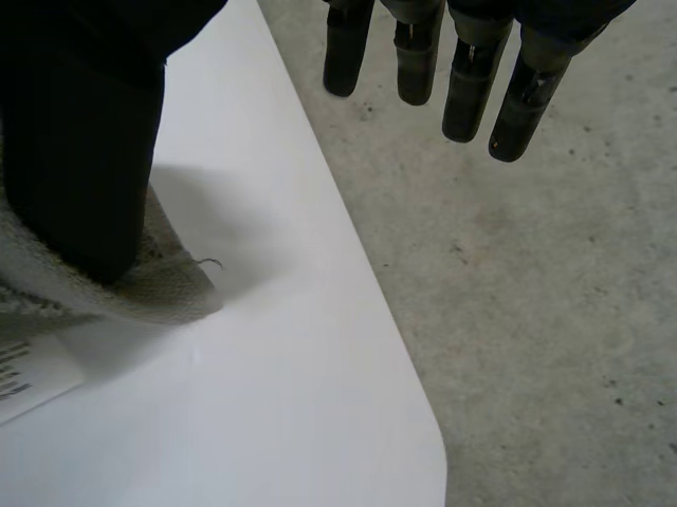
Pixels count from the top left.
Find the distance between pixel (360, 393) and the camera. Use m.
I'd say 0.413 metres.
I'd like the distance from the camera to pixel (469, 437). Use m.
Around 0.542 metres.
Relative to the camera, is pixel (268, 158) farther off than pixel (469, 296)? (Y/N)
N.
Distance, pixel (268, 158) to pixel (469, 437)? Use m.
Estimated: 0.434 metres.
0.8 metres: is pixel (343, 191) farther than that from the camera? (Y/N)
N.
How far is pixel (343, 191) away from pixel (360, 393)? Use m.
About 0.254 metres.
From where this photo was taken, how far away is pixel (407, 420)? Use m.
The camera is 0.474 metres from pixel (407, 420).
